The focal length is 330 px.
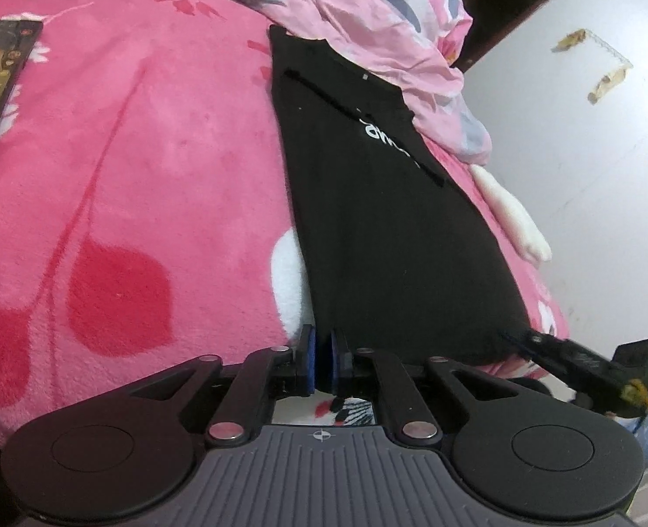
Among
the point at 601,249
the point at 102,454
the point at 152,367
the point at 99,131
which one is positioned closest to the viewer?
the point at 102,454

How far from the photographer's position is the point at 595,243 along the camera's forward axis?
1214mm

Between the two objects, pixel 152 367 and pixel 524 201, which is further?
pixel 524 201

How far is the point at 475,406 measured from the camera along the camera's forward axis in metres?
0.067

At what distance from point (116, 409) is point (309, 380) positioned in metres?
0.060

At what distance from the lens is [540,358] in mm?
253

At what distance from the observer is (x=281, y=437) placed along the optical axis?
0.061 metres

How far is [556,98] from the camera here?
54.69 inches

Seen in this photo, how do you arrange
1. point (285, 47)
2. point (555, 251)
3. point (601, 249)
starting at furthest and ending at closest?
point (555, 251) → point (601, 249) → point (285, 47)

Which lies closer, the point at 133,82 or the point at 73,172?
the point at 73,172

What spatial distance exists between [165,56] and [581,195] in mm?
1823

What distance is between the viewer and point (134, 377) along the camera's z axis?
106 mm

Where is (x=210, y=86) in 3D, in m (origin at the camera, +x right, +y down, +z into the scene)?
(-0.094, -0.147, 0.233)

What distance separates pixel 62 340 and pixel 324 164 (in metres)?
0.240

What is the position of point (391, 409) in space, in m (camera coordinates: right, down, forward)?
(0.016, 0.034, 0.070)

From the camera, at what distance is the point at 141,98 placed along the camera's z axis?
170mm

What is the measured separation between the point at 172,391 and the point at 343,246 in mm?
163

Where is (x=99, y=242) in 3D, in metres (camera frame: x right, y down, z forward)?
(-0.094, -0.009, 0.115)

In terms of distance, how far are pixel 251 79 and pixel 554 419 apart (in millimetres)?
349

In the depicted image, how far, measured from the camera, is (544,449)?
48 mm

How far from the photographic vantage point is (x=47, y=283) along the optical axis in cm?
9.3

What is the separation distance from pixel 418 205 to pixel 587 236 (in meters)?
1.489
